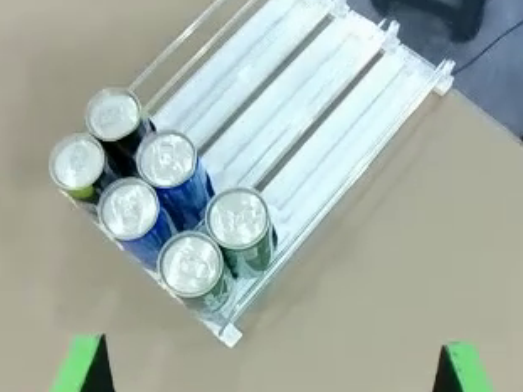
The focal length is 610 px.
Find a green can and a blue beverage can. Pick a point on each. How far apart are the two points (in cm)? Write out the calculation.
Green can: pixel (239, 224), depth ≈ 48.1 cm
Blue beverage can: pixel (169, 162), depth ≈ 50.0 cm
Gap in the image plane ≈ 7.8 cm
Depth gap = 50.0 − 48.1 = 1.9 cm
Distance = √(gap in the image plane² + depth gap²) = √(7.8² + 1.9²) = 8.0 cm
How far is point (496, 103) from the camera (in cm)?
163.0
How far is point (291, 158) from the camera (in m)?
0.64
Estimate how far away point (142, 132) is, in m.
0.55
